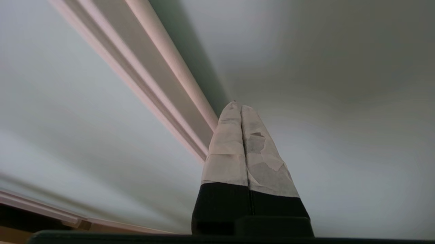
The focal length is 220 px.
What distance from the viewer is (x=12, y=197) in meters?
0.71
